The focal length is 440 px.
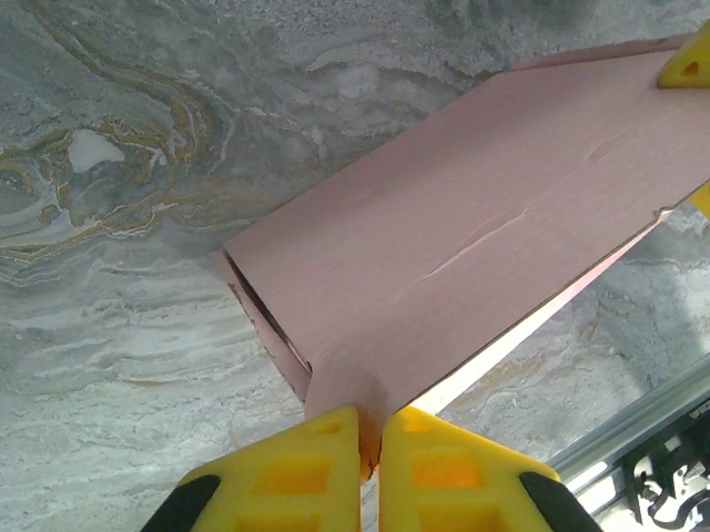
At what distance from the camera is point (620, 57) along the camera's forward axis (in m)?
0.182

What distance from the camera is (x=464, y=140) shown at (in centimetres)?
18.6

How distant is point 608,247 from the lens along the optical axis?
10.3cm

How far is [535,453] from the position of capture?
31.3cm

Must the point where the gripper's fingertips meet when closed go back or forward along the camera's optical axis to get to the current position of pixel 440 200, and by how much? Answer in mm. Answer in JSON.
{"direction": "forward", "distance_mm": 55}

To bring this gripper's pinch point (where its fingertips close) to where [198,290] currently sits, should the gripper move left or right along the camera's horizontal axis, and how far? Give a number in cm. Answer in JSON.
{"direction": "left", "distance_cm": 8.3}

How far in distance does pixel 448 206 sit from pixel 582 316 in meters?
0.221

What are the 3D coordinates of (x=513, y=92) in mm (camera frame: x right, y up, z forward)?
(74, 85, 210)

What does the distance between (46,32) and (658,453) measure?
0.486 meters

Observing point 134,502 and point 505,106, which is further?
point 134,502

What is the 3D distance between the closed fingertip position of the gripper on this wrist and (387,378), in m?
0.012

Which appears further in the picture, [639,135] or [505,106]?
[505,106]

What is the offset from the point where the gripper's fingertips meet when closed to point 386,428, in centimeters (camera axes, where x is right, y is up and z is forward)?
(0.3, 0.6, -1.6)

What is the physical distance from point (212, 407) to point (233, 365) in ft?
0.081

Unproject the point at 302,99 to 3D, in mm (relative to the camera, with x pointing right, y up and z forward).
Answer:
(-30, 86, 223)

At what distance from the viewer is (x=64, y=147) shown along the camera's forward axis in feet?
0.624

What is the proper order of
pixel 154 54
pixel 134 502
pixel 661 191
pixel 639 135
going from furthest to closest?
pixel 134 502 > pixel 154 54 > pixel 639 135 > pixel 661 191

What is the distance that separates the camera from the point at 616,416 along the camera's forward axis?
0.338 meters

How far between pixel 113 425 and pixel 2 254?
0.093 metres

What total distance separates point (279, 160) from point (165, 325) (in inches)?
3.94

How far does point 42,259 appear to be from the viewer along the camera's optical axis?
0.632 ft

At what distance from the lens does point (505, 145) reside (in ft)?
0.530

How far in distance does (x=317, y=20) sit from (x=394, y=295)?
0.172 meters

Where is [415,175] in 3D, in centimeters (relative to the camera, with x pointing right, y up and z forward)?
(2.2, 3.6, 17.4)

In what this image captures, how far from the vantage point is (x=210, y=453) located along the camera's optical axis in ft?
0.756

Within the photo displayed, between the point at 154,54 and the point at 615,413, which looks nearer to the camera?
the point at 154,54

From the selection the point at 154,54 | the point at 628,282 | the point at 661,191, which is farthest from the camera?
the point at 628,282
